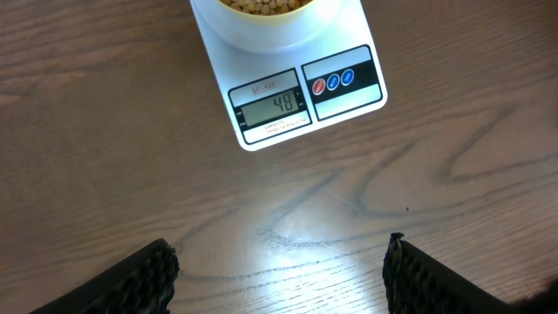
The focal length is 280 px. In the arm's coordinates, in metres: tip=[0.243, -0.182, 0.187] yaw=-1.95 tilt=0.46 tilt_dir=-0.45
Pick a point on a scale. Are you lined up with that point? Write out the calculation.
Scale: at (296, 99)
Going straight down, the gripper lands at: (274, 190)
Offset right in the image ≈ 0.021 m
Offset up in the image ≈ 0.089 m
Image right, in the arm's axes = (cos(yaw), sin(yaw)) = (cos(-1.95), sin(-1.95)) = (-0.370, -0.929)
Image up, in the arm's axes = (-sin(yaw), cos(yaw)) = (0.929, -0.370)
Move = offset right × image right + offset up × image up = 0.021 × (-0.370, -0.929) + 0.089 × (0.929, -0.370) = (0.075, -0.052) m
Target = tip + move = (0.243, -0.182) + (0.075, -0.052) = (0.318, -0.234) m
Distance to move = √(0.075² + (-0.052)²) = 0.091 m
Lined up (within 0.02 m)? 0.091 ≥ 0.02, so no
